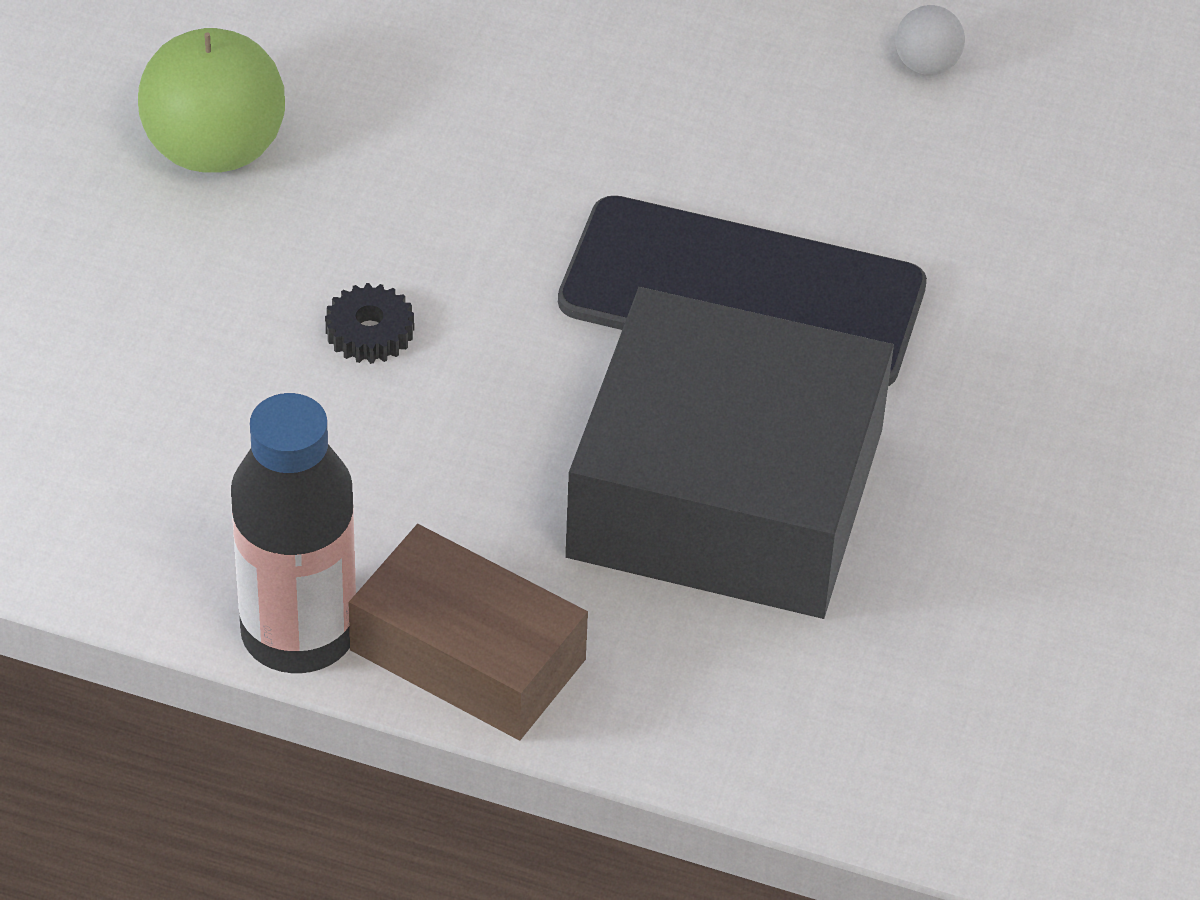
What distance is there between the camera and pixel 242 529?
146.2cm

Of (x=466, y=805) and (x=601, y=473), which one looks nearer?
(x=601, y=473)

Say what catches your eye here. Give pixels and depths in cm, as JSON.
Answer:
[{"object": "gear", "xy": [369, 309], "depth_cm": 164.1}, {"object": "block", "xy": [468, 631], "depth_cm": 149.4}]

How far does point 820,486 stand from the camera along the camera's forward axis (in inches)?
59.72

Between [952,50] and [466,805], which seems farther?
[466,805]

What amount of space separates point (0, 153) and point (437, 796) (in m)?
0.935

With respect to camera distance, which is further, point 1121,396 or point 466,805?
point 466,805

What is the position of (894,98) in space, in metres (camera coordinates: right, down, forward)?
(0.139, -0.166, 1.750)

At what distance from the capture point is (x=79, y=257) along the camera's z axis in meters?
1.666

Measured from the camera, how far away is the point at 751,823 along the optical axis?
147.6 centimetres

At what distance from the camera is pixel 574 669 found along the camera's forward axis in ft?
4.986

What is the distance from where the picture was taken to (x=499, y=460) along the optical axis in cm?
159.6

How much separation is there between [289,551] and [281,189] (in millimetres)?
289

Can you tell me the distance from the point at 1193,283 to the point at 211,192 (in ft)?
1.471

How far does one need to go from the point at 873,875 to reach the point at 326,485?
265 millimetres

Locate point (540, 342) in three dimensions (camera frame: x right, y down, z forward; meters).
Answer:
(-0.026, -0.048, 1.641)

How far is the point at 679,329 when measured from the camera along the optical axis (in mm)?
1571

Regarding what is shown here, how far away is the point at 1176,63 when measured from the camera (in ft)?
5.813
